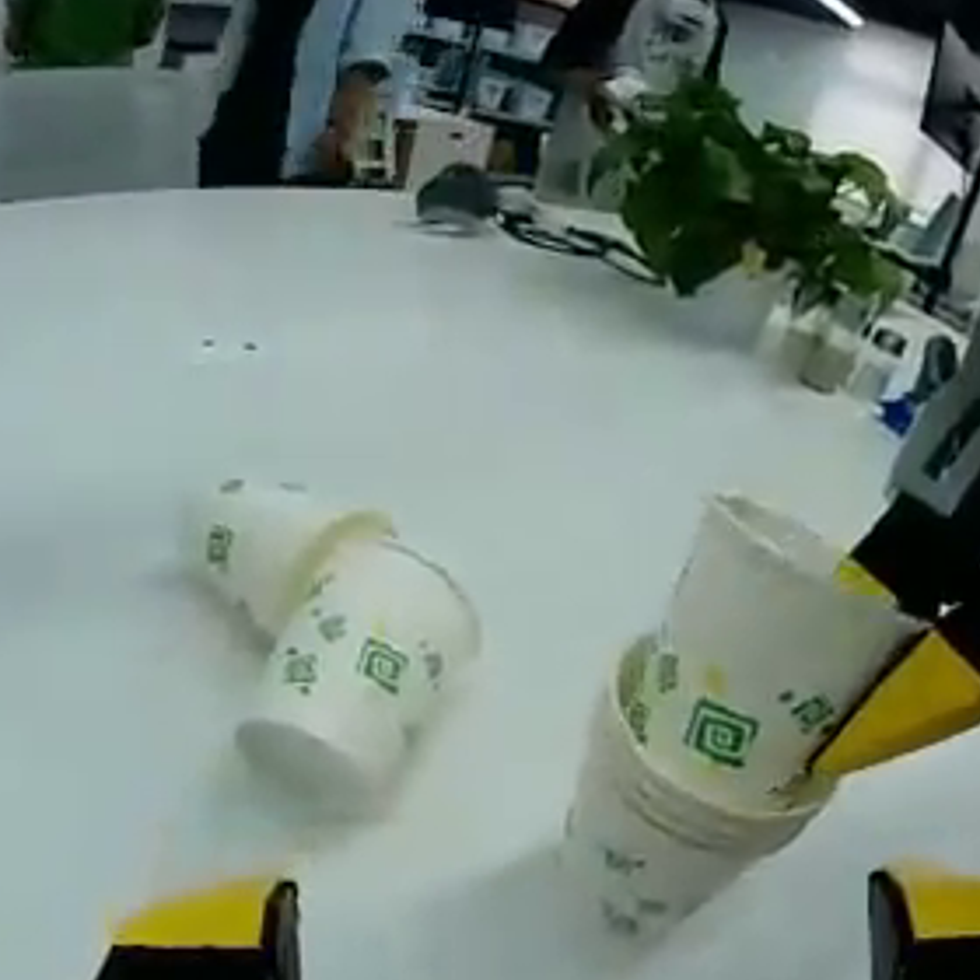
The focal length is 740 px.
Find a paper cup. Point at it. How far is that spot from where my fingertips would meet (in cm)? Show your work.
Where the fingertips would meet: pixel (563, 825), depth ~ 12.4 cm
Paper cup: pixel (775, 645), depth ~ 16.9 cm
Forward = object depth - fingertip depth = 16.9 - 12.4 = 4.5 cm
Right of the fingertips ~ 4.9 cm
Down from the fingertips ~ -2.6 cm
Total distance = sqrt(forward**2 + right**2 + down**2) = sqrt(4.5**2 + 4.9**2 + (-2.6)**2) = 7.1 cm
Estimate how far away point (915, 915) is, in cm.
8.7
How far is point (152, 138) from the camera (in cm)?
82.6
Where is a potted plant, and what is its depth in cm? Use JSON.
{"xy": [726, 197], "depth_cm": 71.8}
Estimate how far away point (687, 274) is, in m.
0.83
